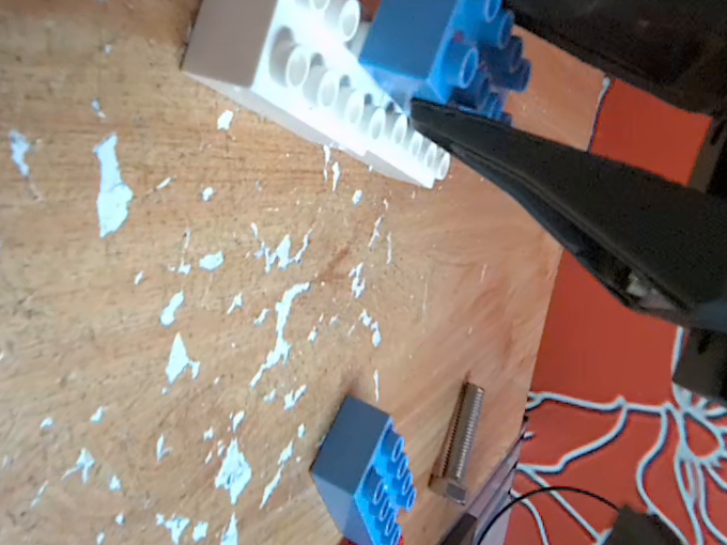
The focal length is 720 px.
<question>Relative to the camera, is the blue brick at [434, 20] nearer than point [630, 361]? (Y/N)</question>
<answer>Y.</answer>
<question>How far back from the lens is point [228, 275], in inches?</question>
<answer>About 7 in.</answer>
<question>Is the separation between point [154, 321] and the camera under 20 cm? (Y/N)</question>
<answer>Y.</answer>
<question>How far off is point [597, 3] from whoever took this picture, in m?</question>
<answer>About 0.18 m.</answer>
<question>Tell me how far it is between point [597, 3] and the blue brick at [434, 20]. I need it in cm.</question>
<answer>About 4 cm.</answer>
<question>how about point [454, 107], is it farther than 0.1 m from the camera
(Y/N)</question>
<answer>Y.</answer>
